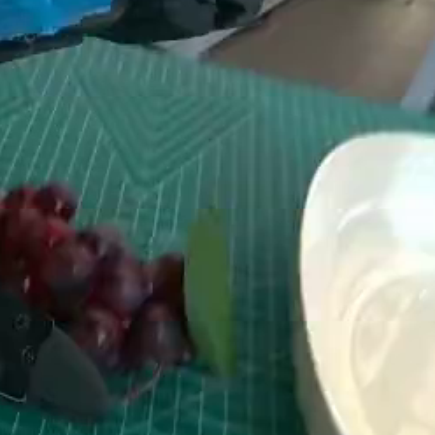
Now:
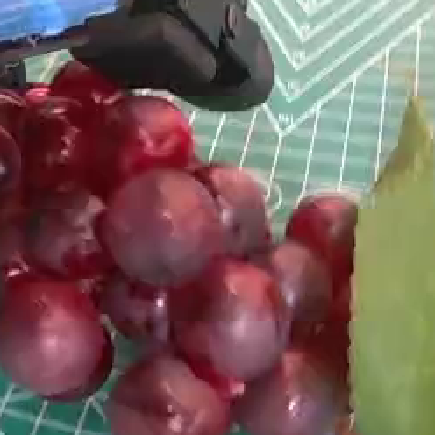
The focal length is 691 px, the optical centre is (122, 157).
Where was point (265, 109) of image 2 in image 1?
[129, 183]
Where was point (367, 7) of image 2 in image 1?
[189, 125]
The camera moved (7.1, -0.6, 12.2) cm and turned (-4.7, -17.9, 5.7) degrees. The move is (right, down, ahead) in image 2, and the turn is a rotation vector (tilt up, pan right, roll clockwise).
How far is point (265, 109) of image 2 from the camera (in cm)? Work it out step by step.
In image 1: (129, 183)
Lens distortion: small
Corrected for the turn = (129, 183) rotated by (4.7, 17.9, -5.7) degrees = (353, 114)
Disparity in x = 353 - 265 = 88 px
Pixels from centre = 353 - 122 = 231 px
Depth = (focal length * move right - pixels from centre * move ahead) / disparity = (691 * 7.1 - 231 * 12.2) / 88 = (4906.1 - 2818.2) / 88 = 2087.9 / 88 = 23.7 cm
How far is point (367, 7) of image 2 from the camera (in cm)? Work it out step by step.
In image 1: (189, 125)
Lens distortion: small
Corrected for the turn = (189, 125) rotated by (4.7, 17.9, -5.7) degrees = (416, 44)
Disparity in x = 416 - 367 = 49 px
Pixels from centre = 416 - 122 = 294 px
Depth = (focal length * move right - pixels from centre * move ahead) / disparity = (691 * 7.1 - 294 * 12.2) / 49 = (4906.1 - 3586.8) / 49 = 1319.3 / 49 = 26.9 cm
